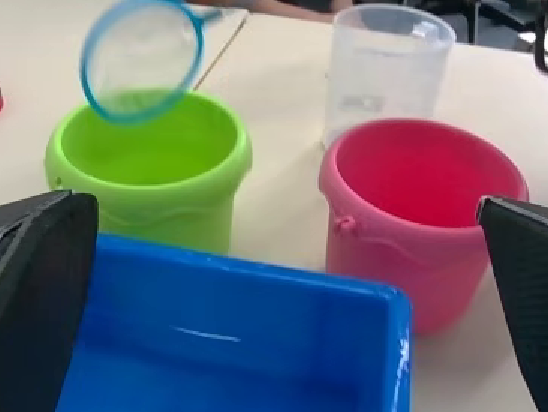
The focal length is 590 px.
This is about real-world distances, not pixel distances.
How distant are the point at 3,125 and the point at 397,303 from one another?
410 mm

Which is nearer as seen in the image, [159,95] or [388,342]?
[388,342]

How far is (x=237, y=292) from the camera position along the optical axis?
0.273 metres

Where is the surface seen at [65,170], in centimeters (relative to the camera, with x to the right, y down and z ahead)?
(-10.4, -1.8, 29.3)

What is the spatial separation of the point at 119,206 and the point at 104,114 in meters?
0.060

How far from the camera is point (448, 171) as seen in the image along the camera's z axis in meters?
0.364

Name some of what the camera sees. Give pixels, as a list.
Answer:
- clear cup [390,63]

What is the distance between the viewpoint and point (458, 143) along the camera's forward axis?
1.156 feet

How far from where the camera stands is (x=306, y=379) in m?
0.289

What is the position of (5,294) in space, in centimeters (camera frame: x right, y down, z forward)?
(-2.8, 0.9, 6.3)

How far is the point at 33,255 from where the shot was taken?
0.069 metres

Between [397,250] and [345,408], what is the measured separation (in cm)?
7.9

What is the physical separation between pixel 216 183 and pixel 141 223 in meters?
0.044

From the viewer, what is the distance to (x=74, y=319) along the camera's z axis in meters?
0.087

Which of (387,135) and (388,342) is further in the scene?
(387,135)

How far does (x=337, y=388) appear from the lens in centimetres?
28.6

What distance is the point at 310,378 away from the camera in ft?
0.944
